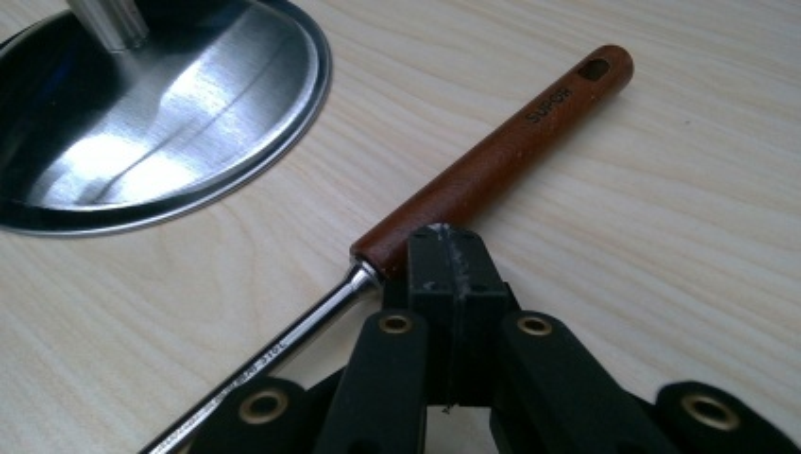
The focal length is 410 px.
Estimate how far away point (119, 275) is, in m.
0.12
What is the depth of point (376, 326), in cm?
6.9
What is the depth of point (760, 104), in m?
0.15
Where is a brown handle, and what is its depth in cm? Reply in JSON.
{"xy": [460, 193], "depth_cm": 9.7}
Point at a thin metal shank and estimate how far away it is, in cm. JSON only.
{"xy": [359, 284], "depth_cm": 9.1}
